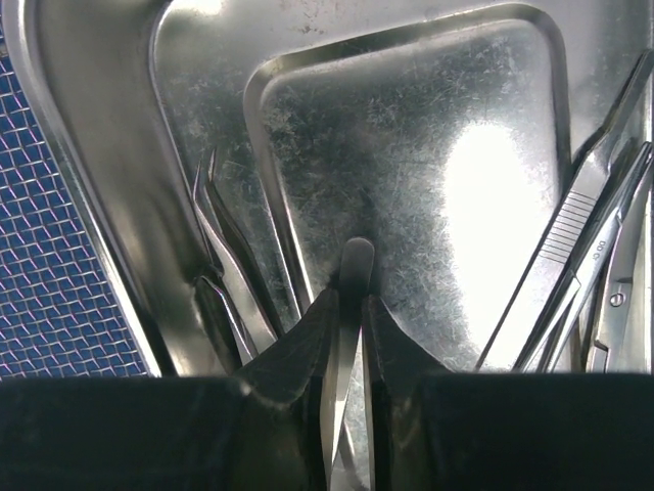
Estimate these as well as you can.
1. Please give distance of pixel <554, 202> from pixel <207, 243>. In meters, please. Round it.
0.11 m
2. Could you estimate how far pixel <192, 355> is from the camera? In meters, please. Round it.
0.14 m
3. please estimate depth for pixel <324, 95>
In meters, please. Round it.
0.13 m
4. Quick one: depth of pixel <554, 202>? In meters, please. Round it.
0.13 m
